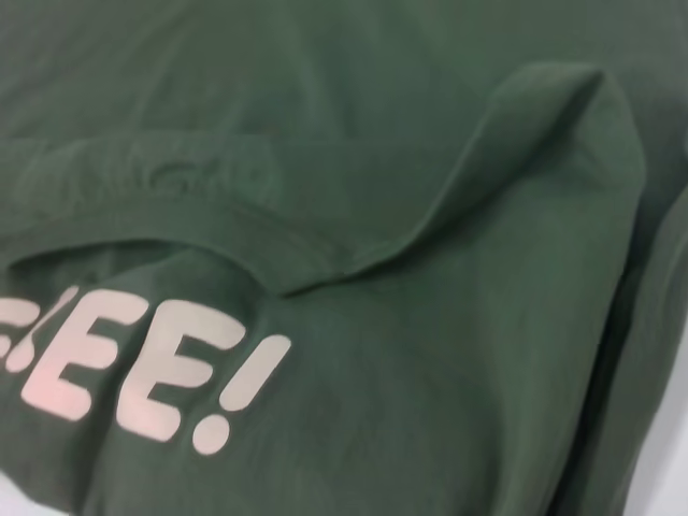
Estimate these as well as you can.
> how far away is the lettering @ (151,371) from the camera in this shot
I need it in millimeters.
268
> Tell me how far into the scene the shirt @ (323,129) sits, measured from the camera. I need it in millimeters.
319
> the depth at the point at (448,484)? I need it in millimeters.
209
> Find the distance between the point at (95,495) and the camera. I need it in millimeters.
250
